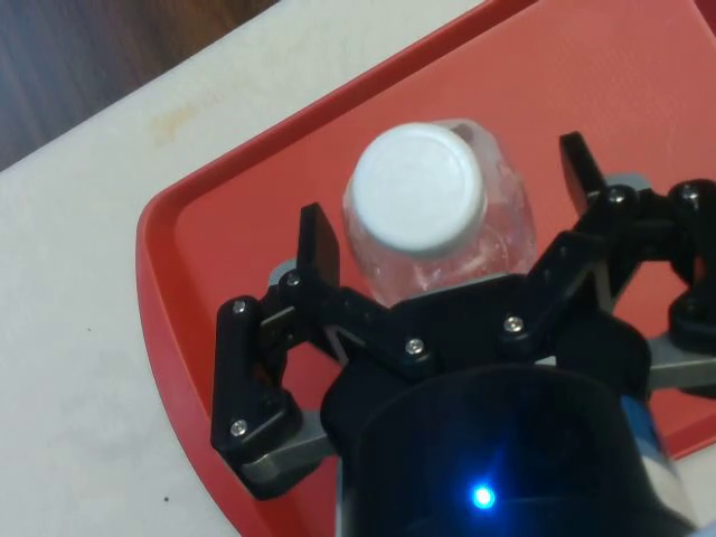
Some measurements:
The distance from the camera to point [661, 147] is 37cm.
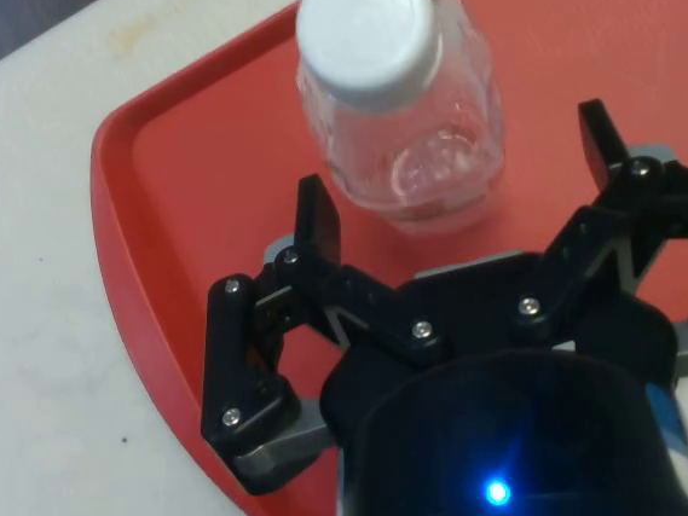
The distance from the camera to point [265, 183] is 41cm.
